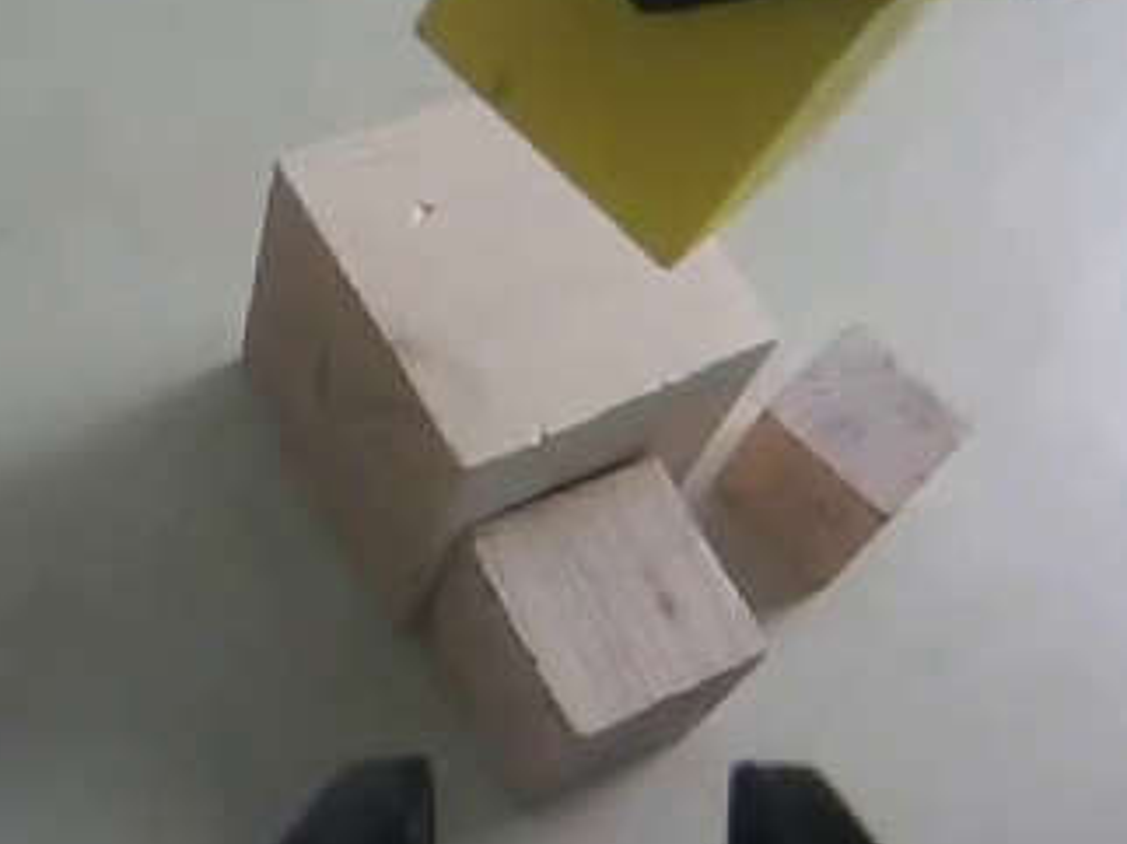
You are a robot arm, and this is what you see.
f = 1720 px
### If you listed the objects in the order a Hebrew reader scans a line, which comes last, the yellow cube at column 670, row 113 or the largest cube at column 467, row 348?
the largest cube

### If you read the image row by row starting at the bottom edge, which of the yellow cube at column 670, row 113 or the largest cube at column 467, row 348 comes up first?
the largest cube

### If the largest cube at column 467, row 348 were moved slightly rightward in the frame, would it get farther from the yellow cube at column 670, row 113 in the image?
no

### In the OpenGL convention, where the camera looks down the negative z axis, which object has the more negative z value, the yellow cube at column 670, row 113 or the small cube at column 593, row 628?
the small cube

